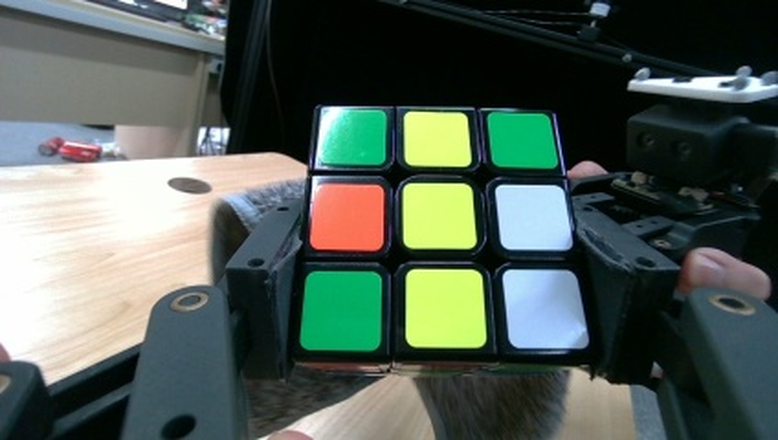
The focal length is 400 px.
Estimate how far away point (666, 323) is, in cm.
7.0
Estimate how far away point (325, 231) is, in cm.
9.2
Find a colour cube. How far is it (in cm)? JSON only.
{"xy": [441, 285], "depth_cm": 8.6}
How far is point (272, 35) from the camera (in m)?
1.40
